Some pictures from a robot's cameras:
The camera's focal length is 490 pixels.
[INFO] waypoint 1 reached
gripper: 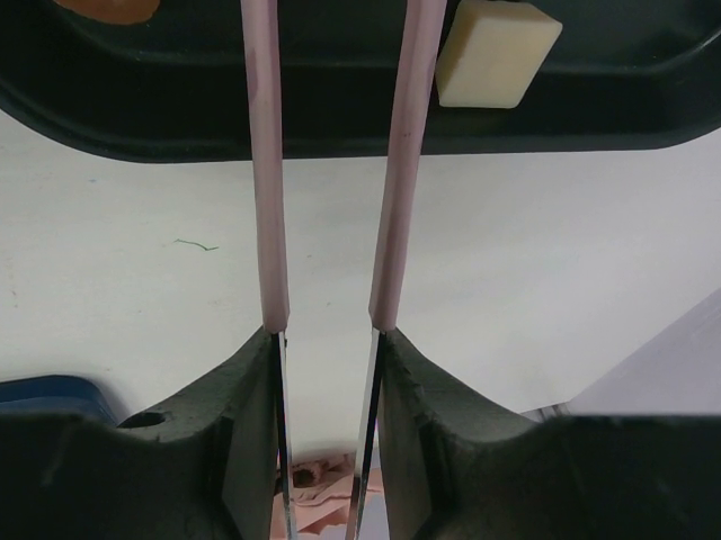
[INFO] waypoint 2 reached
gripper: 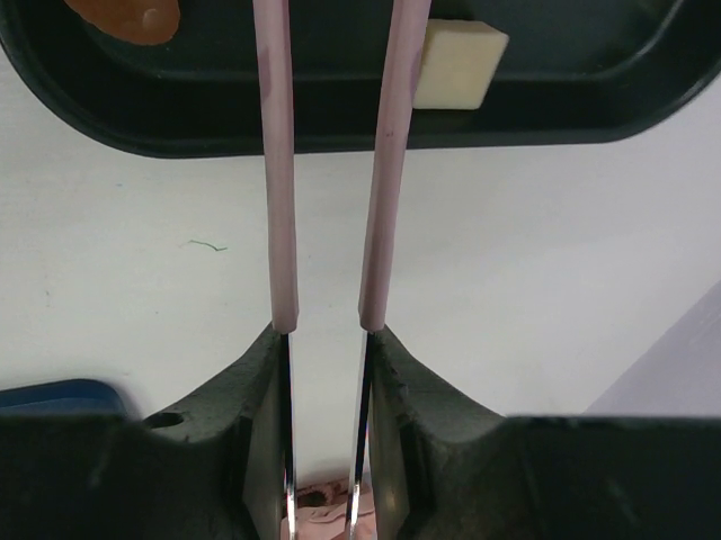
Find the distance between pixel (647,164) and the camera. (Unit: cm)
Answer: 26.4
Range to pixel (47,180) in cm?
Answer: 16.5
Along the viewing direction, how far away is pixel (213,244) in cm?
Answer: 21.2
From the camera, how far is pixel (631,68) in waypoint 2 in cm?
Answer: 20.5
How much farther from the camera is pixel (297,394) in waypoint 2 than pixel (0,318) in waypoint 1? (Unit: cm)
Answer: 15.2
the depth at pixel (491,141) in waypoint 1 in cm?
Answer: 15.3
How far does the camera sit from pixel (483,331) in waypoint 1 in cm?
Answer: 34.1
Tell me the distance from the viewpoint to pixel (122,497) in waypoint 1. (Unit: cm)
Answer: 4.2
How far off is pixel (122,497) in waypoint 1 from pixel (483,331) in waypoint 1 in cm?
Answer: 31.8
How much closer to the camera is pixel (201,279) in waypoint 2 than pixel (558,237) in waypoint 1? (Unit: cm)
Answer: 3.9
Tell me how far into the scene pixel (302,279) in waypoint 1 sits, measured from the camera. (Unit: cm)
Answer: 22.7
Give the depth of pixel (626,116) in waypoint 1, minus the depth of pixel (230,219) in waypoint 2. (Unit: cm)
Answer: -3.1
